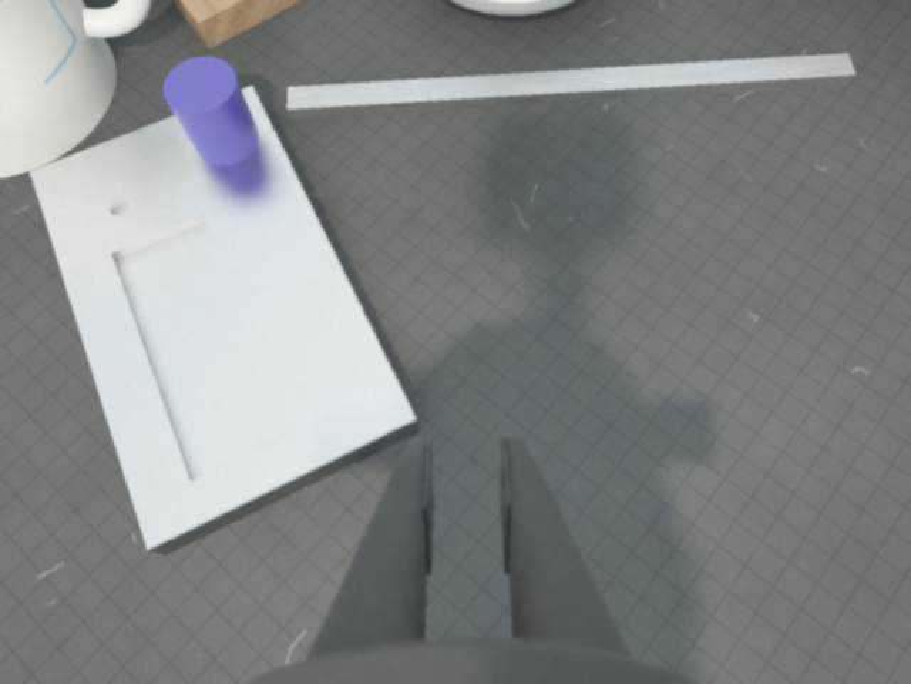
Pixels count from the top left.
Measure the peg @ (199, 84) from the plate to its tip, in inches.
About 1.1 in.
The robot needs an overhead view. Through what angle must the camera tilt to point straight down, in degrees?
About 23°.
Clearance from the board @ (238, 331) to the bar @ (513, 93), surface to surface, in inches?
About 0.3 in.
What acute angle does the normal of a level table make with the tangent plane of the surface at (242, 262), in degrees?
About 90°.
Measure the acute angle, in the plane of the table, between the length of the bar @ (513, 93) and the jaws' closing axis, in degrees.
About 3°.
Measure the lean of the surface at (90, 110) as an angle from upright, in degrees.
About 1°.
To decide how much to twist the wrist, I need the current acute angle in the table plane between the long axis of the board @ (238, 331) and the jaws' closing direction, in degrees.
About 64°.
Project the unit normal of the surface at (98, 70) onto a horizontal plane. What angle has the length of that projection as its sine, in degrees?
About 89°.
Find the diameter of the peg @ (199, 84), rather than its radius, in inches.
About 1.0 in.
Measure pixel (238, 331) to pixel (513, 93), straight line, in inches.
About 5.5 in.
